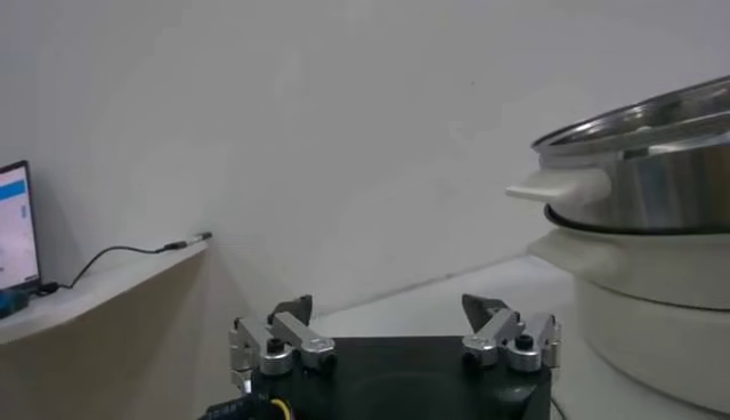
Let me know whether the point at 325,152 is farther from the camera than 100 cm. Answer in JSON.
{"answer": false}
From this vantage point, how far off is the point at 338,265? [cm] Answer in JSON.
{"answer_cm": 71.5}
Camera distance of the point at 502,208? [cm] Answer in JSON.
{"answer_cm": 68.0}
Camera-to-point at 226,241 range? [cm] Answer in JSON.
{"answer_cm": 71.9}
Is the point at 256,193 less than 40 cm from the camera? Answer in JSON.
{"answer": false}
